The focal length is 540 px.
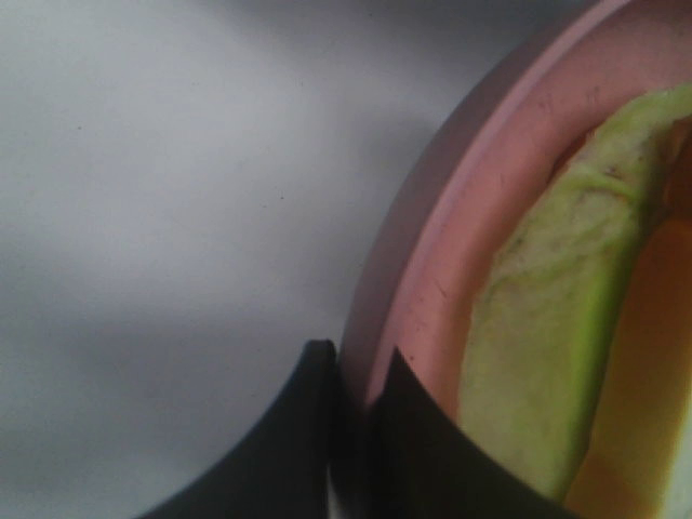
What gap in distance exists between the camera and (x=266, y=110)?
23.4 cm

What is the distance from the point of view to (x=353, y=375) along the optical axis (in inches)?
3.81

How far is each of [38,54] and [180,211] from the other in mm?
74

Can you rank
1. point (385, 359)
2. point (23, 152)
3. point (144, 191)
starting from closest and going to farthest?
point (385, 359) < point (23, 152) < point (144, 191)

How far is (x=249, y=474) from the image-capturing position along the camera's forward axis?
6.9 centimetres

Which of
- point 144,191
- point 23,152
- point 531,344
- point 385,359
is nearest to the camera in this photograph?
point 385,359

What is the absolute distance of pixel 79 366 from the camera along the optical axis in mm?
217

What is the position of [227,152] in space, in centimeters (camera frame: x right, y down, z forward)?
(-5.0, -3.6, 22.9)

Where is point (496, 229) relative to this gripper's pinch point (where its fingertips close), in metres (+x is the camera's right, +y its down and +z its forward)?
(0.034, -0.033, 0.001)

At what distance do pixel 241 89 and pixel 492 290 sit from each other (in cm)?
15.0

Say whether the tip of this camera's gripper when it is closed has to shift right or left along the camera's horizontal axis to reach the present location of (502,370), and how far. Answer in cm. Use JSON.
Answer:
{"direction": "right", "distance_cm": 3.5}

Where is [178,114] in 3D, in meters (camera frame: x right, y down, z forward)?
(-0.066, -0.050, 0.216)

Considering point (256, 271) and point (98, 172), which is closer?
point (98, 172)

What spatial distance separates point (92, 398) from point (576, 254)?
194 mm

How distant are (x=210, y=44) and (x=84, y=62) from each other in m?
0.05

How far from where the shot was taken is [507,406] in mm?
121

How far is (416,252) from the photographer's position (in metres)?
0.09

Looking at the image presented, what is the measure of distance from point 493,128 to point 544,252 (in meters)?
0.04

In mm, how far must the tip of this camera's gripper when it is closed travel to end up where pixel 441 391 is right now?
23

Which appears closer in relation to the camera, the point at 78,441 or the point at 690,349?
the point at 690,349

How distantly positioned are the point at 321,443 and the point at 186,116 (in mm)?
171

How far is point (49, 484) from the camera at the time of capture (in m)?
0.22

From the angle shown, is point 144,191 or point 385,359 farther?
point 144,191

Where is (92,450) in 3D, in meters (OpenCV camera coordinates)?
(-0.105, 0.088, 0.226)

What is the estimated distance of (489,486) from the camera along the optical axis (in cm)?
6.6

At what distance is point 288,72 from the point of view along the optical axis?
0.24 m

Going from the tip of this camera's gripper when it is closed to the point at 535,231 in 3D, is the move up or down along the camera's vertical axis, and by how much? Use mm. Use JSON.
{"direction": "up", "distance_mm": 33}
